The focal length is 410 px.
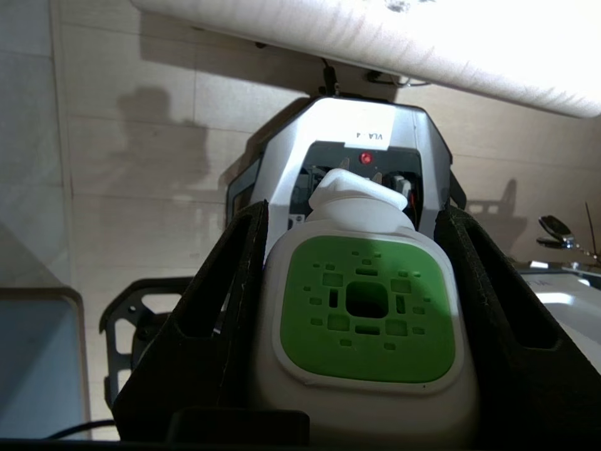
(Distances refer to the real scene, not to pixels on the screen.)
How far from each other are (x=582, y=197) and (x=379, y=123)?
89.0cm

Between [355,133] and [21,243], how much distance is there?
0.918 metres

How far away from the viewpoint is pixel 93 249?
1136mm

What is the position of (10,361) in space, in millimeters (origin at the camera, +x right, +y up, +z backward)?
(-678, -320, -970)

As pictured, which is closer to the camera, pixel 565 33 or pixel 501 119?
pixel 565 33

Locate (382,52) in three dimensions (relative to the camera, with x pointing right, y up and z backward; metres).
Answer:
(0.073, 0.154, -0.361)

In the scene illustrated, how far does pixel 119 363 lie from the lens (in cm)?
36.9

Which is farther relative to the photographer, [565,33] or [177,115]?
[177,115]

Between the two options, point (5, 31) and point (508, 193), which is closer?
point (5, 31)

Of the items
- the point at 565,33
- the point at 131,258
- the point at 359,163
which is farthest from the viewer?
the point at 131,258

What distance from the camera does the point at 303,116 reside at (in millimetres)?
871

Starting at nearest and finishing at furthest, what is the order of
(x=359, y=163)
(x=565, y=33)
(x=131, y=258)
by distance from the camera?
(x=565, y=33) → (x=359, y=163) → (x=131, y=258)

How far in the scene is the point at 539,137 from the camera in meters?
1.227

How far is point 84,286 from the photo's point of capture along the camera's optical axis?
116.4cm

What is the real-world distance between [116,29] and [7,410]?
2.861ft

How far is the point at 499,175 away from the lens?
4.108 ft

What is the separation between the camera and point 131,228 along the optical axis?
1133 mm

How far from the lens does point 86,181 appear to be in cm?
107.7

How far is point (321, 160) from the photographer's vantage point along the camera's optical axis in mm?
906

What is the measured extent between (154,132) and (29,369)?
2.090 feet

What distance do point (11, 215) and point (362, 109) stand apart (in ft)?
3.049

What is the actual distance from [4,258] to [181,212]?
0.478m

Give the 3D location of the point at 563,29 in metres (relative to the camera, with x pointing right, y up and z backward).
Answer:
(0.245, 0.182, -0.366)
